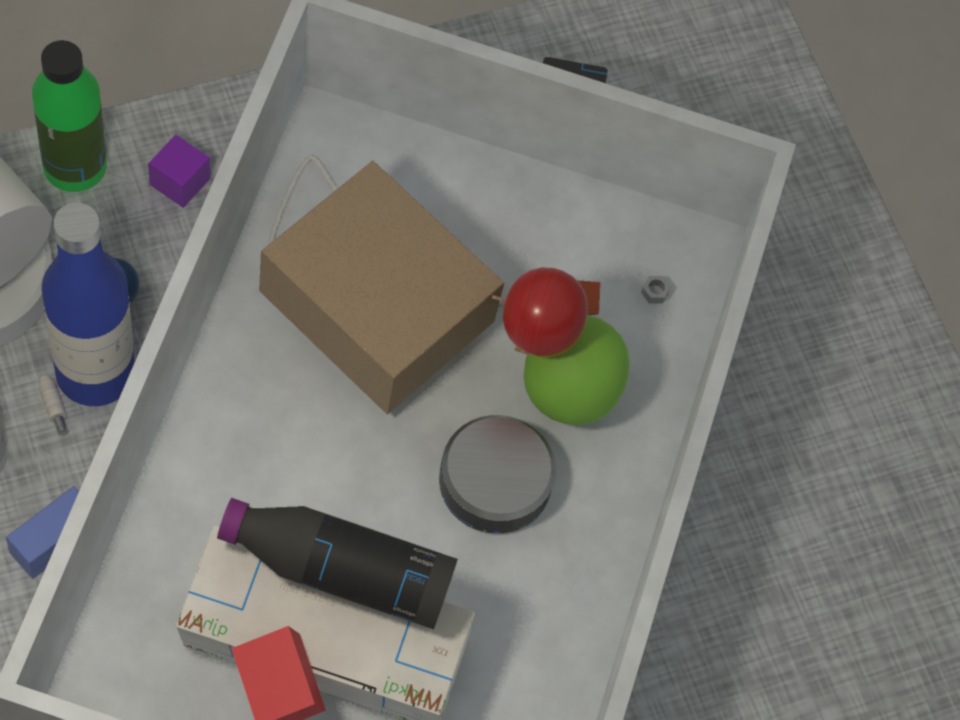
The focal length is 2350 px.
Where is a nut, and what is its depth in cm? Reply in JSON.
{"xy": [655, 282], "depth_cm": 185.1}
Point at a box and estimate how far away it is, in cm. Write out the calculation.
Position in the image: (329, 632)
Edge pixels: (192, 583), (456, 671)
Span in pixels = sqrt((456 - 192)^2 + (671 - 583)^2) = 278 px
Physical span ≈ 19.4 cm
Depth = focal length * physical span / span in pixels = 2350 * 19.4 / 278 = 164.0 cm
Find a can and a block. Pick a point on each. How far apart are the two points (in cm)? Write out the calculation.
Can: pixel (497, 474), depth ≈ 173.4 cm
Block: pixel (278, 677), depth ≈ 158.6 cm
Difference across the image ≈ 19.7 cm
Depth difference = 173.4 - 158.6 = 14.8 cm
Straight-line distance = sqrt(difference across the image^2 + depth difference^2) = sqrt(19.7^2 + 14.8^2) = 24.6 cm
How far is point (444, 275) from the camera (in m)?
1.744
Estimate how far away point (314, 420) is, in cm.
177.8
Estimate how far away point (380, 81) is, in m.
1.867
